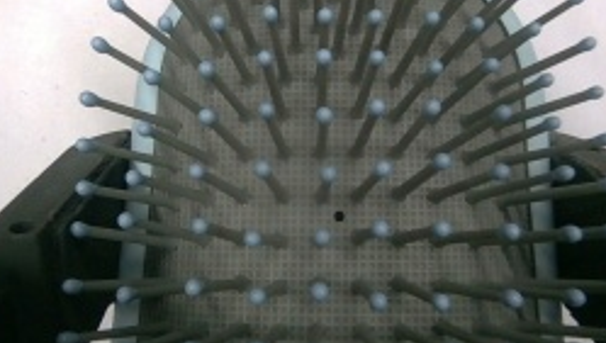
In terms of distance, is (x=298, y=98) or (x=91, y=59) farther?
(x=91, y=59)

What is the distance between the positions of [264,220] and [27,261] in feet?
0.11

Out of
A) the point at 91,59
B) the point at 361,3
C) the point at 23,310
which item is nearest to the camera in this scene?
the point at 23,310

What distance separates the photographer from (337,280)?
0.08 meters

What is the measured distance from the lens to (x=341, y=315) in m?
0.08

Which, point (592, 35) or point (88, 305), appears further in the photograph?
point (592, 35)

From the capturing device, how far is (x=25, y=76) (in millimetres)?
145

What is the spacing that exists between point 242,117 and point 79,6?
0.305 ft

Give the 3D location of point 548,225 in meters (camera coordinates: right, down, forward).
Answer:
(0.040, 0.009, 0.088)

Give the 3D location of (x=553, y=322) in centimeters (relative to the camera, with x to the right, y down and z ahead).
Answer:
(3.8, 2.3, 8.2)

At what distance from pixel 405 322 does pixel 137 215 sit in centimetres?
4.4

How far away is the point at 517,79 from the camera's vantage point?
8.5 cm

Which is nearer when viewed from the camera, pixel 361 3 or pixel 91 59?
pixel 361 3

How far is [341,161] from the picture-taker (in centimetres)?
8.5

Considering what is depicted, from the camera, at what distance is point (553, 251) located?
86mm

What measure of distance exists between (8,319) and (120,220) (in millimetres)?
21

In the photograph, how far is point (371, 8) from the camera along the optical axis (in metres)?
0.09

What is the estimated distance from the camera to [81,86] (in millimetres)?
145

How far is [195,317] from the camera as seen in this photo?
8.3cm

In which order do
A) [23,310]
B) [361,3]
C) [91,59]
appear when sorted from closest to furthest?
[23,310] → [361,3] → [91,59]

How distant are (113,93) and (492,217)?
106 millimetres

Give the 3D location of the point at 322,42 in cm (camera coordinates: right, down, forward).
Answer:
(0.3, -2.1, 8.4)

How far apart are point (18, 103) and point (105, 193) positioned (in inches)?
3.43
